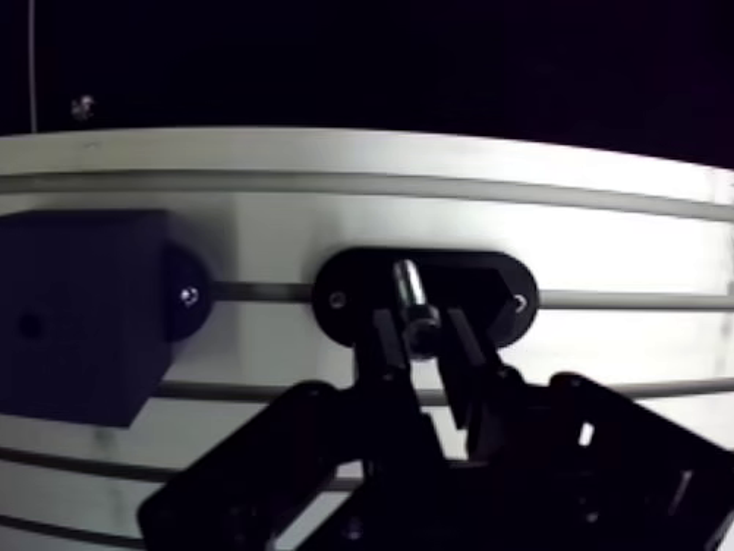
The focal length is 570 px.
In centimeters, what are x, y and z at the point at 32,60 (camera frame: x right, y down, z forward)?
(-16.0, -10.6, 22.4)

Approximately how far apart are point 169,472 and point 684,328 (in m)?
0.29

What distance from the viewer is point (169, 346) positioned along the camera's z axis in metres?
0.24

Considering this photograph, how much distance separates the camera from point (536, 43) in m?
0.24

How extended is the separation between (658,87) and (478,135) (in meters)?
0.11

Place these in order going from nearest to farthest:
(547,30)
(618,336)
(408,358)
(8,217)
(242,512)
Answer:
(242,512) < (408,358) < (8,217) < (547,30) < (618,336)

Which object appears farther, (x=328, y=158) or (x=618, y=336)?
(x=618, y=336)

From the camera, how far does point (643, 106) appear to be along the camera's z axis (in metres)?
0.25

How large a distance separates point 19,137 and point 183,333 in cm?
12.7

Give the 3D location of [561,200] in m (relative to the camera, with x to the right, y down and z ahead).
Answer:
(0.096, -0.037, 0.262)

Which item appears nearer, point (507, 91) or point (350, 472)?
point (507, 91)

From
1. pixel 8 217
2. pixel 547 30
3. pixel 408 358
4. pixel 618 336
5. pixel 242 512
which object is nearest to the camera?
pixel 242 512

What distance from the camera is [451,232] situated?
25.5 centimetres

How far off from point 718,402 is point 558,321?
0.13 meters

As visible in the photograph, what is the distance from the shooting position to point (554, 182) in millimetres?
254

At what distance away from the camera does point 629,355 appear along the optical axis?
27.5 cm

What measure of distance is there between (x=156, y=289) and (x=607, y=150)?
22.0cm

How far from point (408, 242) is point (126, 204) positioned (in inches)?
5.15

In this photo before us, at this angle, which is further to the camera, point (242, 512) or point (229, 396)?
point (229, 396)

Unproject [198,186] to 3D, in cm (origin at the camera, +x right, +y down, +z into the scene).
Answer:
(-7.6, -4.1, 24.6)

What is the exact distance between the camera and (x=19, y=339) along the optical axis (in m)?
0.18

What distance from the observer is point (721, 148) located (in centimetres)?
26.1

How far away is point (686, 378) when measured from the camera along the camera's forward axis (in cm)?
28.1
